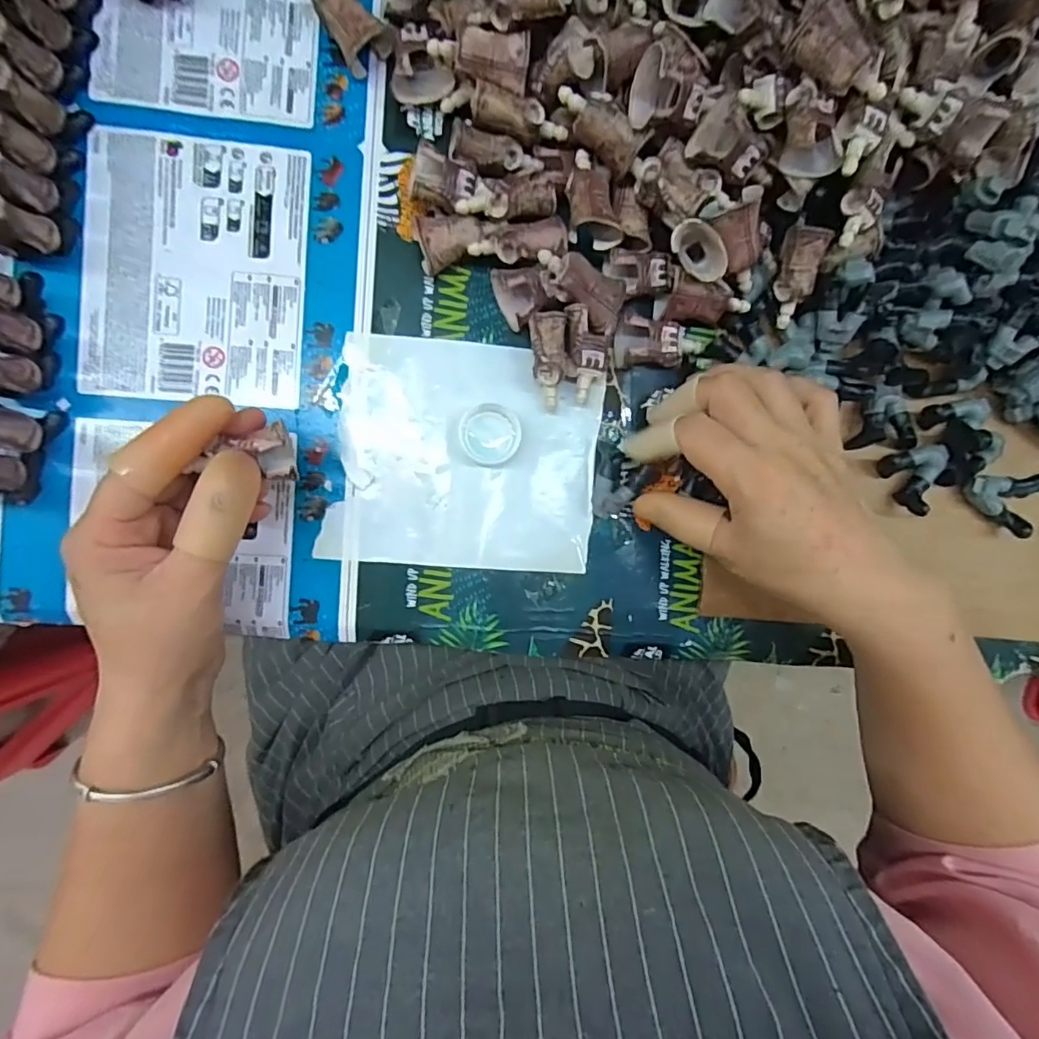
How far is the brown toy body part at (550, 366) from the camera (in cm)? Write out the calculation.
Edge pixels: (548, 311), (549, 410)
Physical span ≈ 5.3 cm
Span in pixels = √((549 - 548)² + (410 - 311)²) = 99 px
Focal length ≈ 560 px
Depth = focal length · physical span / span in pixels = 560 · 5.3 / 99 = 30.0 cm
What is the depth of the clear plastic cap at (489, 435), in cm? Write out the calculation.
Edge pixels: (457, 434), (522, 434)
Physical span ≈ 3.5 cm
Span in pixels = 522 - 457 = 65 px
Depth = focal length · physical span / span in pixels = 560 · 3.5 / 65 = 30.2 cm
